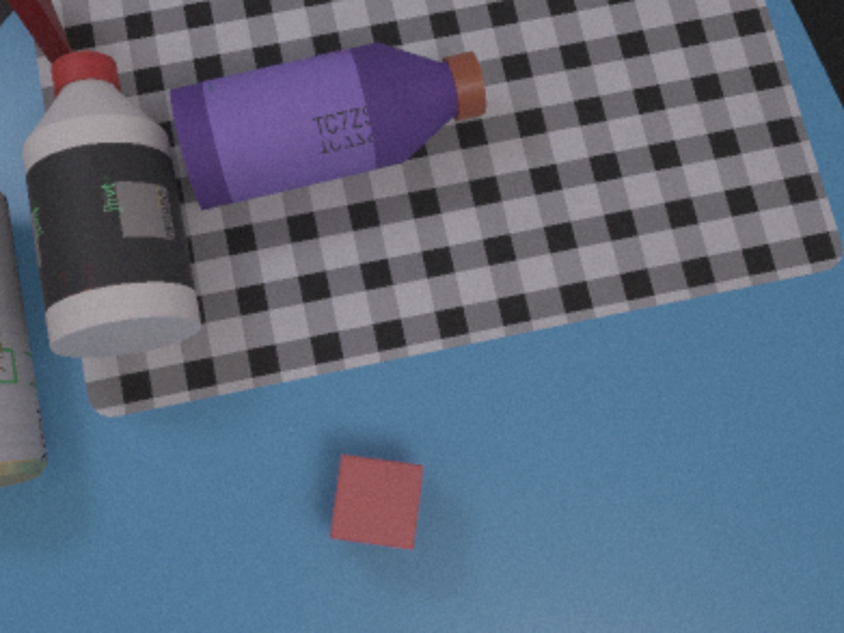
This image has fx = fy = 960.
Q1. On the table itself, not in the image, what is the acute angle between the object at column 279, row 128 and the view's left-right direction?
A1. 15 deg

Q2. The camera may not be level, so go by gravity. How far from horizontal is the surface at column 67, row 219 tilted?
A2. 19 deg

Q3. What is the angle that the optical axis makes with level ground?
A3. 77 deg

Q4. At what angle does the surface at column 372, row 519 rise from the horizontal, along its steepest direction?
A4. 0 deg

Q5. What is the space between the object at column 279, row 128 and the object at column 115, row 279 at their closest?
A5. 7 mm

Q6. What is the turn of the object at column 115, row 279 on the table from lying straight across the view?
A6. 78 deg

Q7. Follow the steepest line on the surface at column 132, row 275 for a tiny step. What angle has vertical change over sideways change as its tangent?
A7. 23 deg

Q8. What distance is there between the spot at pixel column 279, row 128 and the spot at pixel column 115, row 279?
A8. 97 mm

